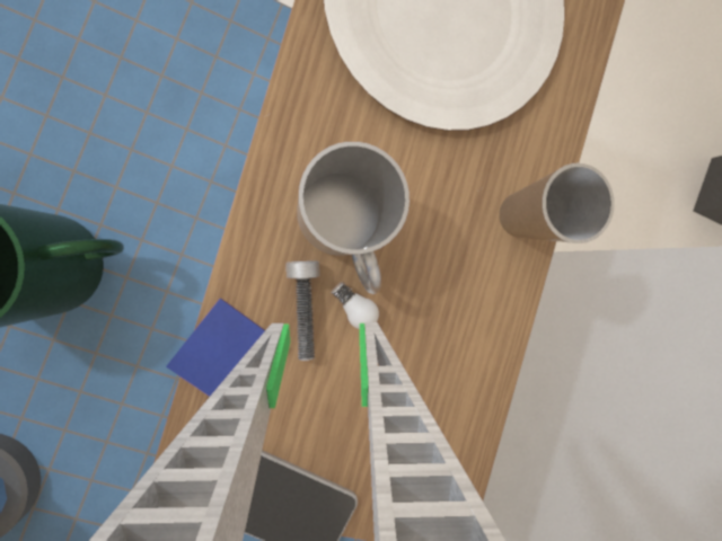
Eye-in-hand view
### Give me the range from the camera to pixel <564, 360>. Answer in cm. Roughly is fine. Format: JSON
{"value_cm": 77}

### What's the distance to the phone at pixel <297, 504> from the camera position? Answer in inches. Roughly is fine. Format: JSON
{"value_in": 15}

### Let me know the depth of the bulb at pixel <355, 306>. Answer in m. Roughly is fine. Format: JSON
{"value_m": 0.37}

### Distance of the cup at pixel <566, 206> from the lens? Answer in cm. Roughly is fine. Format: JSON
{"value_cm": 39}

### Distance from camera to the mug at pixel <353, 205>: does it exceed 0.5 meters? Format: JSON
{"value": false}

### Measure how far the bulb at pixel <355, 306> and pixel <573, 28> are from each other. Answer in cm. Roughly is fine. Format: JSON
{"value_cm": 37}

